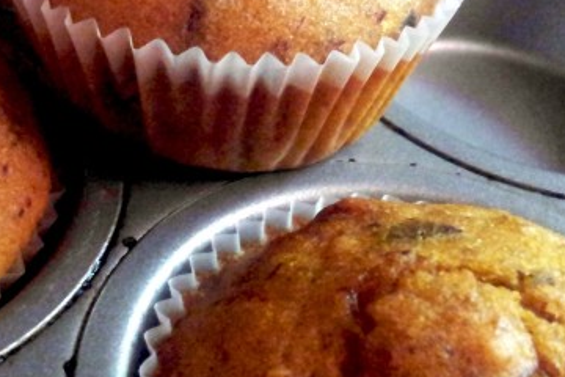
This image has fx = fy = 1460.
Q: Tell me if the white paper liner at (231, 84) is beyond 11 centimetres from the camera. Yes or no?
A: Yes
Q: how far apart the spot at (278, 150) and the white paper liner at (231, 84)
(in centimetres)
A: 1.9 centimetres
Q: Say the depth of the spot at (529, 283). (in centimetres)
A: 18.8 centimetres
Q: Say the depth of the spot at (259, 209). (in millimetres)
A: 219 millimetres
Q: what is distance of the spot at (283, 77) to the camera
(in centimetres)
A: 20.7 centimetres
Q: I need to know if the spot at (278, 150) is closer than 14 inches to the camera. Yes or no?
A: Yes
